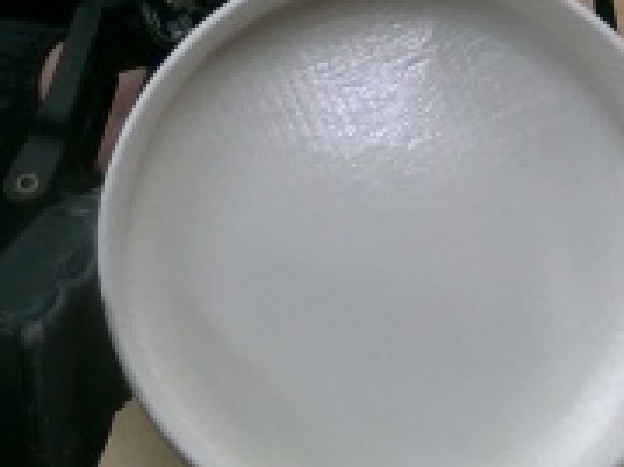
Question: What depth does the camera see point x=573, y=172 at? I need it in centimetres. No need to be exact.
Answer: 8 centimetres.

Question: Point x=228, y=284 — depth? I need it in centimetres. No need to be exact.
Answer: 8 centimetres.

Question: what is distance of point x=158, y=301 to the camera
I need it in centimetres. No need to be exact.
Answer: 8 centimetres.

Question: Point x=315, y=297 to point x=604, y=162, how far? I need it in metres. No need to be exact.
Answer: 0.04 metres.

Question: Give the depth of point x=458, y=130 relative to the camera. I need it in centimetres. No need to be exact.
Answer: 8 centimetres.

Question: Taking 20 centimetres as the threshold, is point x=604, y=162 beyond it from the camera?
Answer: Nope.

